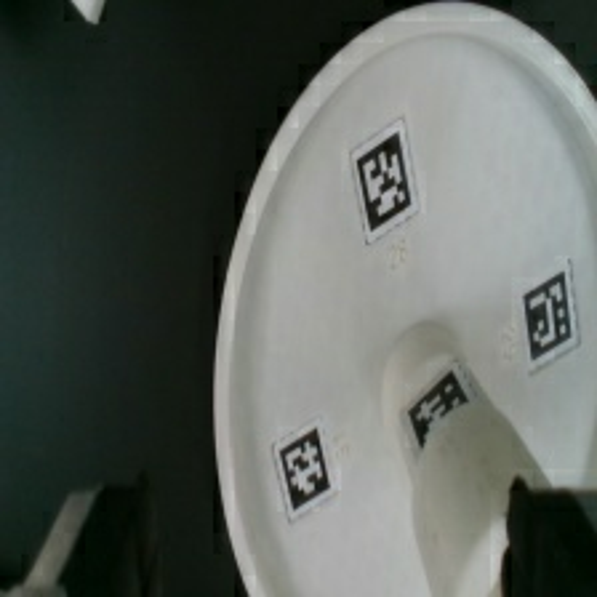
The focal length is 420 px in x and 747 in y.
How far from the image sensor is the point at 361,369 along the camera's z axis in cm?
20.7

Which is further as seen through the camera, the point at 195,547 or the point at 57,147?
the point at 195,547

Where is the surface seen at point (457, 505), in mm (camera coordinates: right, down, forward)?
(47, 36, 128)

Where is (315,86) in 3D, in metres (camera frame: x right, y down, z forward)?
(0.005, -0.049, 0.175)

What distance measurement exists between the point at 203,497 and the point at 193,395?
0.031 meters

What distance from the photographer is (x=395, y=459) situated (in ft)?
0.702

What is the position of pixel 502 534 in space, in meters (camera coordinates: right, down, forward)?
(0.054, 0.036, 0.113)

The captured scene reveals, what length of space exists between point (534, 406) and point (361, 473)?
0.089m

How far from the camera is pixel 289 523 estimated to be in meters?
0.217

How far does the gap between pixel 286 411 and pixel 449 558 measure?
98 millimetres

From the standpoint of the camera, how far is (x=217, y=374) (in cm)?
19.1

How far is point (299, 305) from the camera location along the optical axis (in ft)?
0.660

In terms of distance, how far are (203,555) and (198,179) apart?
11.0cm

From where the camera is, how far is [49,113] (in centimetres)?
18.8

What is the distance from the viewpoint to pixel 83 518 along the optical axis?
0.073 m

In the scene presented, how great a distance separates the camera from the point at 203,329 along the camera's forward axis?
20.4 cm

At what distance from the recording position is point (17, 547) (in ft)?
0.709

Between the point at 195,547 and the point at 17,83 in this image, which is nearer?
the point at 17,83

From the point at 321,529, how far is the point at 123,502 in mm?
155

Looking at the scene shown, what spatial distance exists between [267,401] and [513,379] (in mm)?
122
